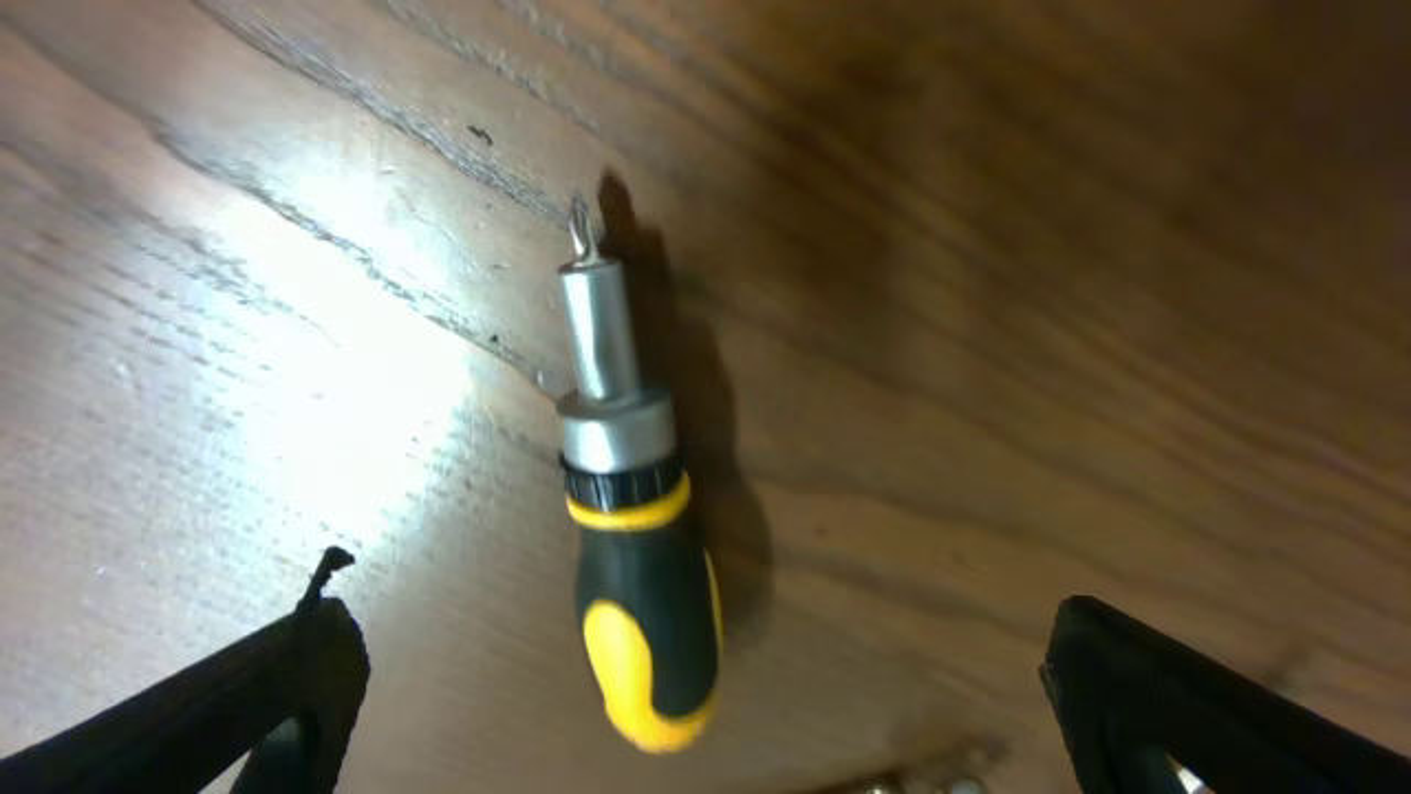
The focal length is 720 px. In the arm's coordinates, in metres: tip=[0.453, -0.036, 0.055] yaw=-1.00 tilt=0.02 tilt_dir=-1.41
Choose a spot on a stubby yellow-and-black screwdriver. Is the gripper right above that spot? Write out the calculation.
Stubby yellow-and-black screwdriver: at (649, 598)
Going straight down, the gripper lands at: (694, 452)
Error right in the image ≈ -0.009 m
Error up in the image ≈ -0.024 m
Image right, in the arm's axes = (cos(yaw), sin(yaw)) = (cos(-1.00), sin(-1.00)) = (0.540, -0.841)
Image up, in the arm's axes = (-sin(yaw), cos(yaw)) = (0.841, 0.540)
Move = error right × image right + error up × image up = -0.009 × (0.540, -0.841) + (-0.024) × (0.841, 0.540) = (-0.025, -0.005) m
Target = tip + move = (0.453, -0.036) + (-0.025, -0.005) = (0.428, -0.041) m
Distance to move = √((-0.025)² + (-0.005)²) = 0.025 m
Lined up (within 0.02 m)? 0.025 ≥ 0.02, so no
